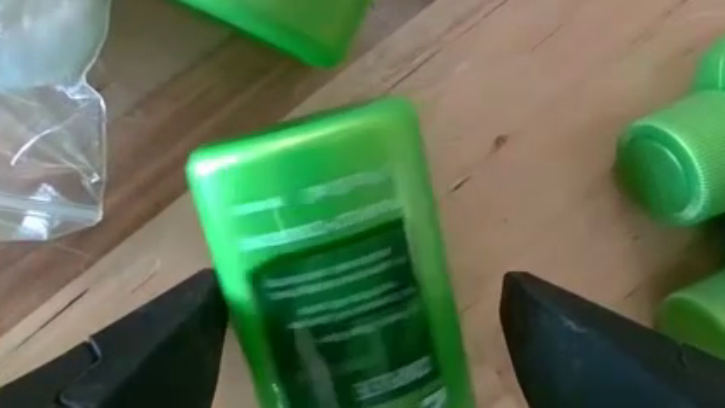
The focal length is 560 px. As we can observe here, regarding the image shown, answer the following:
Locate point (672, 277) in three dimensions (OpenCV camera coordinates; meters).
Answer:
(0.067, 0.016, 0.129)

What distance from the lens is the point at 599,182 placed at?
0.392ft

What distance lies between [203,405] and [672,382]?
0.216ft

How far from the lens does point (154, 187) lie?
0.10m

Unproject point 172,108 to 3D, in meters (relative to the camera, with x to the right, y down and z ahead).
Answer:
(-0.033, -0.017, 0.095)

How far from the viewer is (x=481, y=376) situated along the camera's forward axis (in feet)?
0.40

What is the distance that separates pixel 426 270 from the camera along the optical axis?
89 millimetres

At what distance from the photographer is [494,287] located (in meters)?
0.12

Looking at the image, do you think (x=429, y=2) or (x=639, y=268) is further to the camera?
(x=639, y=268)

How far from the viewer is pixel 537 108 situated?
11.3cm

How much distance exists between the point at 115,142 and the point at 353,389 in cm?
5.8

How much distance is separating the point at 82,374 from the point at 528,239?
8.8 centimetres

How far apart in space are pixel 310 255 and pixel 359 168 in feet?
0.05

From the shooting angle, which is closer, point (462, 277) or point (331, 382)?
point (331, 382)

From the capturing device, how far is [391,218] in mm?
85

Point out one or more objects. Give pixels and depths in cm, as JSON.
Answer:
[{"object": "green tube", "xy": [334, 317], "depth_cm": 8.6}, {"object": "tabletop", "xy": [568, 42], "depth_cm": 11.2}]

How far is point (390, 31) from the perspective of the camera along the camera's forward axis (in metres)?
0.10

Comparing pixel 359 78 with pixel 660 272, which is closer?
pixel 359 78
